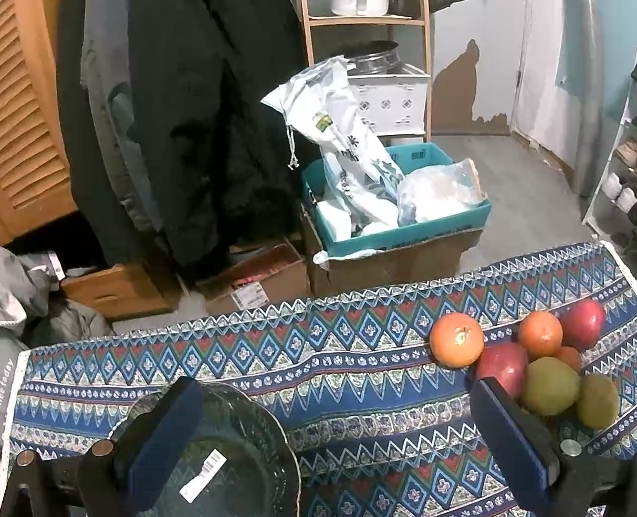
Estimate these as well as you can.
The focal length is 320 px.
| the surface at (525, 373) farther than the surface at (139, 444) by (m) | 0.221 |
| sensor-to-surface at (385, 78) distance (m) | 0.650 |
| the surface at (139, 230) z distance from camera (m) | 0.587 |
| measured distance the surface at (139, 444) to the surface at (525, 373) (m) | 0.362 |
